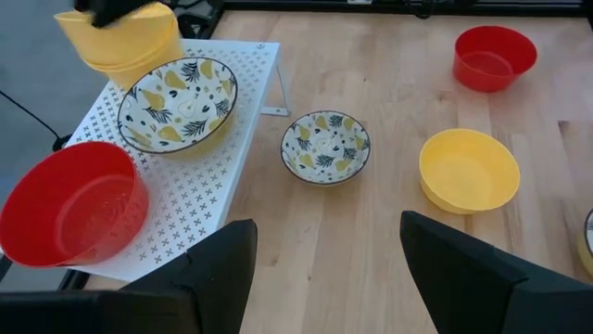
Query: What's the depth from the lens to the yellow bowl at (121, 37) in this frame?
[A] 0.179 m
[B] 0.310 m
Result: B
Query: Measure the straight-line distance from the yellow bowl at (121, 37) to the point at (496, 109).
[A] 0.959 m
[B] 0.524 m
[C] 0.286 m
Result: B
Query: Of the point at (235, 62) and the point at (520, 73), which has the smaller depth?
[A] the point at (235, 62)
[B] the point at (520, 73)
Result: A
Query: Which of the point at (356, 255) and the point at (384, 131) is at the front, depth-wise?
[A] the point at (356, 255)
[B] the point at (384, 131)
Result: A
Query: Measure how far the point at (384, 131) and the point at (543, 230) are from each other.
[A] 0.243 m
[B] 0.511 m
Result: A
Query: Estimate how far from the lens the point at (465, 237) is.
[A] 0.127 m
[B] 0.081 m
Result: B
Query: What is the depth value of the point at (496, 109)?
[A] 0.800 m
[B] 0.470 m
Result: B
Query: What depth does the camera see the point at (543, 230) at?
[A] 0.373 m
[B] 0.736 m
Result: A
